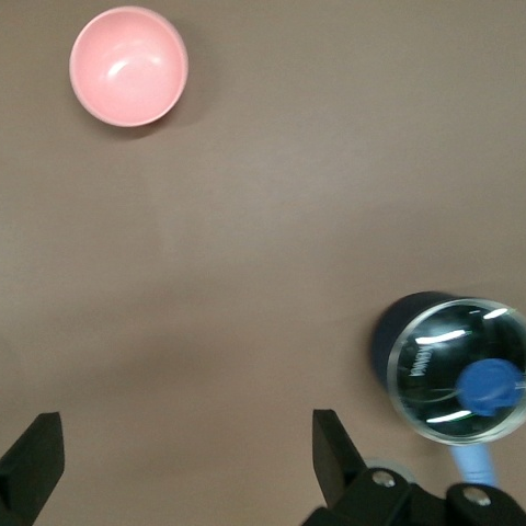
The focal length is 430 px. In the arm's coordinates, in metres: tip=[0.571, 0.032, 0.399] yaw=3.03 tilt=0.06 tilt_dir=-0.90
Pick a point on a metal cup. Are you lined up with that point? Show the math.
Metal cup: pixel (460, 367)
Where the gripper would land: (218, 286)
Gap right in the image ≈ 0.277 m
Gap up in the image ≈ -0.083 m
Image right, in the arm's axes = (cos(yaw), sin(yaw)) = (cos(3.03), sin(3.03)) = (-0.994, 0.111)
Image up, in the arm's axes = (-sin(yaw), cos(yaw)) = (-0.111, -0.994)
Move = gap right × image right + gap up × image up = 0.277 × (-0.994, 0.111) + (-0.083) × (-0.111, -0.994) = (-0.266, 0.113) m
Target = tip + move = (0.571, 0.032) + (-0.266, 0.113) = (0.305, 0.145) m
Length of the move = √((-0.266)² + 0.113²) = 0.289 m
Lined up (within 0.02 m)? 0.289 ≥ 0.02, so no
